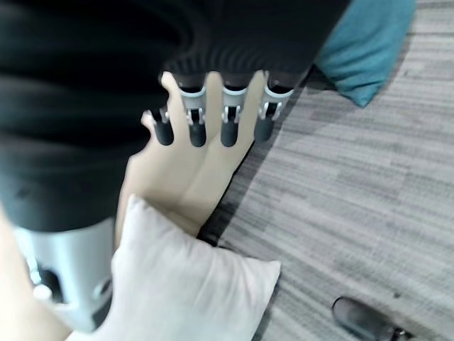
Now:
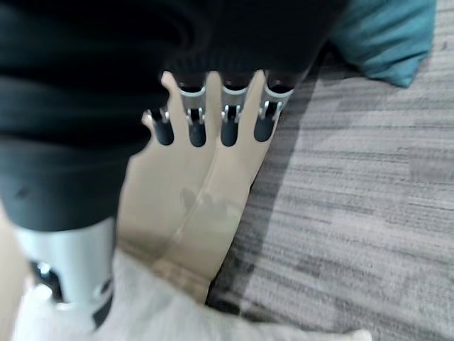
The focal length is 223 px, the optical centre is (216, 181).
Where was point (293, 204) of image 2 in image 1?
[261, 186]
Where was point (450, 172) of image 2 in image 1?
[362, 179]
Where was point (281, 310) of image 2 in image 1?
[240, 247]
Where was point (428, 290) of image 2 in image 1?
[319, 247]
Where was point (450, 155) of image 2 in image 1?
[367, 167]
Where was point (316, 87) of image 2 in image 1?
[302, 93]
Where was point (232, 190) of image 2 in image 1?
[216, 176]
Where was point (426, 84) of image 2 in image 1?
[378, 106]
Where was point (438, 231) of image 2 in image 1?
[337, 215]
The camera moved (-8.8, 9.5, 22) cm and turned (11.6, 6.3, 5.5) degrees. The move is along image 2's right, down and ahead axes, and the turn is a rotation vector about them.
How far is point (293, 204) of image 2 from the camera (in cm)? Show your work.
In image 1: (261, 186)
Lens distortion: small
Corrected for the turn = (261, 186) rotated by (-11.6, -6.3, -5.5) degrees = (239, 228)
Parallax in x = 239 - 293 = -54 px
Pixels from centre = 239 - 216 = 23 px
Depth = (focal length · move right - pixels from centre · move ahead) / parallax = (223 · (-8.8) - 23 · 22) / (-54) = (-1962.4 - 506) / (-54) = -2468.4 / (-54) = 45.7 cm
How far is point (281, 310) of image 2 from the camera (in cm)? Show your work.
In image 1: (240, 247)
Lens distortion: small
Corrected for the turn = (240, 247) rotated by (-11.6, -6.3, -5.5) degrees = (225, 298)
Parallax in x = 225 - 281 = -56 px
Pixels from centre = 225 - 216 = 9 px
Depth = (focal length · move right - pixels from centre · move ahead) / parallax = (223 · (-8.8) - 9 · 22) / (-56) = (-1962.4 - 198) / (-56) = -2160.4 / (-56) = 38.6 cm
